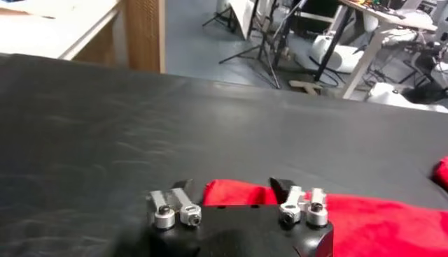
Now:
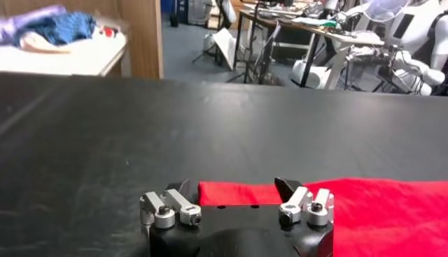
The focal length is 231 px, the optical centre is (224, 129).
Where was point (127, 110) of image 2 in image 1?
[84, 140]
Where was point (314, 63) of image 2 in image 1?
[339, 42]
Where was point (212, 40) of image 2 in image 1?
[227, 2]
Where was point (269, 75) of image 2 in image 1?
[286, 50]
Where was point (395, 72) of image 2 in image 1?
[439, 65]
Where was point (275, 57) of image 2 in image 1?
[294, 29]
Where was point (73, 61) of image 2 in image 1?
[26, 27]
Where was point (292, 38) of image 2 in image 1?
[319, 9]
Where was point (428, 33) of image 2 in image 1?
out of view
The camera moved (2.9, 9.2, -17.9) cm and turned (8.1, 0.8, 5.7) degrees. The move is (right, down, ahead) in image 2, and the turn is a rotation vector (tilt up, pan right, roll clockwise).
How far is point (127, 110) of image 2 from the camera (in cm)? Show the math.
In image 1: (84, 140)
Lens distortion: small
With the camera's turn undone = (84, 140) rotated by (-8.1, -0.8, -5.7) degrees = (80, 188)
Parallax in y = 188 - 110 = 78 px
Pixels from centre = 188 - 129 = 59 px
Depth = (focal length · move down - pixels from centre · move ahead) / parallax = (231 · 9.2 - 59 · (-17.9)) / 78 = (2125.2 - (-1056.1)) / 78 = 3181.3 / 78 = 40.8 cm
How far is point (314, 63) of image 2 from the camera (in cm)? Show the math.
In image 1: (339, 42)
Lens distortion: small
With the camera's turn undone = (339, 42) rotated by (-8.1, -0.8, -5.7) degrees = (323, 68)
Parallax in x = 323 - 314 = 9 px, too small to triangulate
Depth ≈ 300.4 cm
